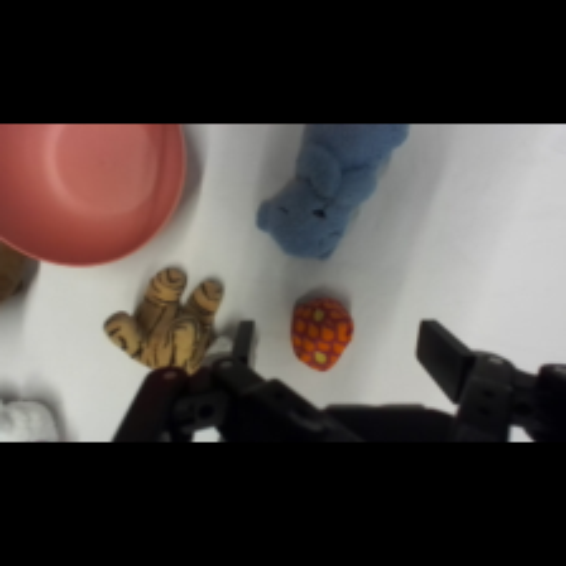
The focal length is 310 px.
Operator: Give me the depth of pixel x=387, y=365. Report lengths in inches.
Robot: 13.6
Operator: In this picture, how far from the camera is pixel x=236, y=397 (inches)?
Robot: 3.7
Operator: Find which of pixel x=173, y=205 and pixel x=213, y=185 lies farther from the camera.
Robot: pixel x=213, y=185
Operator: Estimate depth: pixel x=44, y=400. Report lengths in inches.
Robot: 13.4
Operator: How far apart are pixel x=173, y=205 and pixel x=387, y=365 in real space, point to point (inches)?
Robot: 10.9
Operator: Which one's further back, pixel x=514, y=301 or pixel x=387, y=137?
Robot: pixel x=514, y=301
